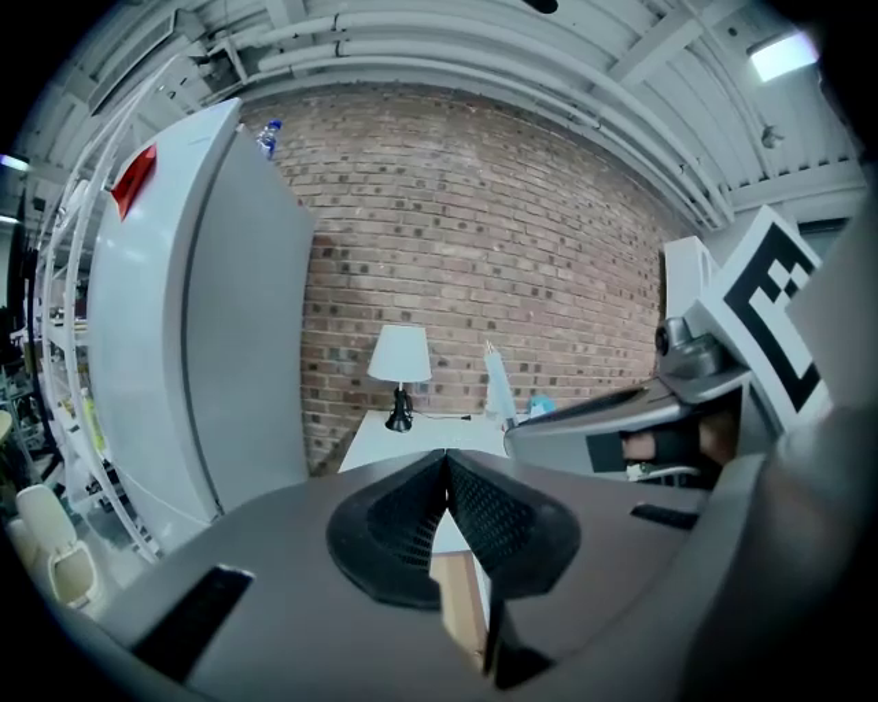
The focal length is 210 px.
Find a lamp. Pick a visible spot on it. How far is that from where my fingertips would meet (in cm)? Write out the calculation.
Where the fingertips would meet: pixel (454, 441), depth ≈ 11.0 cm
Lamp: pixel (401, 357), depth ≈ 62.2 cm
Ahead = object depth - fingertip depth = 62.2 - 11.0 = 51.2 cm
Right of the fingertips ≈ -12.8 cm
Down from the fingertips ≈ -2.0 cm
Total distance = √(ahead² + right² + down²) = √(51.2² + (-12.8)² + (-2.0)²) = 52.8 cm
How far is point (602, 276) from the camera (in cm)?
93.4
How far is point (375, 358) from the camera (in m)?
0.65
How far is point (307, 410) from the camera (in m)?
0.79
